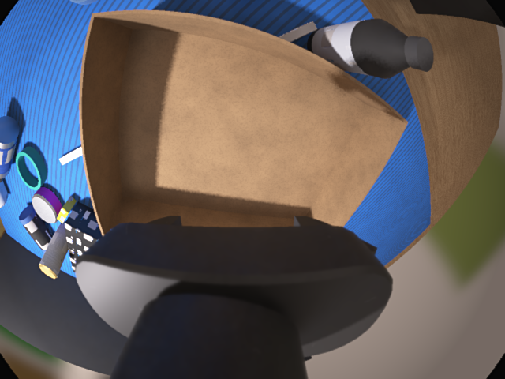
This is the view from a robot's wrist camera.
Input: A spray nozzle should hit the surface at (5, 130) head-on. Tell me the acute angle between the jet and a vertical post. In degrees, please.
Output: 90 deg
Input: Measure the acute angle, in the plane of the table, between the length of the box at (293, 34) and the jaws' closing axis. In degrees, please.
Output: 34 deg
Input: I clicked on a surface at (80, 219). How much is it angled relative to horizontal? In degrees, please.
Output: 90 deg
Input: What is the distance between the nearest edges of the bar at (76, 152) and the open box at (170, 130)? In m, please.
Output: 0.063 metres
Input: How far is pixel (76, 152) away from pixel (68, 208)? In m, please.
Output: 0.125 metres
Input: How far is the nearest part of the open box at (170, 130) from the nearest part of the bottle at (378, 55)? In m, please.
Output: 0.012 metres
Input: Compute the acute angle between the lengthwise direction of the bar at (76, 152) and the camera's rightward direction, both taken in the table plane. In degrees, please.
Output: 7 deg
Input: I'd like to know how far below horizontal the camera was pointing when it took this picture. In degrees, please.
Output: 52 deg
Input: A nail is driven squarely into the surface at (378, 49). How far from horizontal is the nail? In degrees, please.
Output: 30 deg
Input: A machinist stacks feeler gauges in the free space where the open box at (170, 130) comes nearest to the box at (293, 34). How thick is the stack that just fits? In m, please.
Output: 0.007 metres
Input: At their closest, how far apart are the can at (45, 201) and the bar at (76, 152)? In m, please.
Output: 0.101 metres
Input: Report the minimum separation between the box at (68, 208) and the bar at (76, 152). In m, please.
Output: 0.079 metres
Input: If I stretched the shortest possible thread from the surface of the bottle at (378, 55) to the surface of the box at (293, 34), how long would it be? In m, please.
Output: 0.004 metres
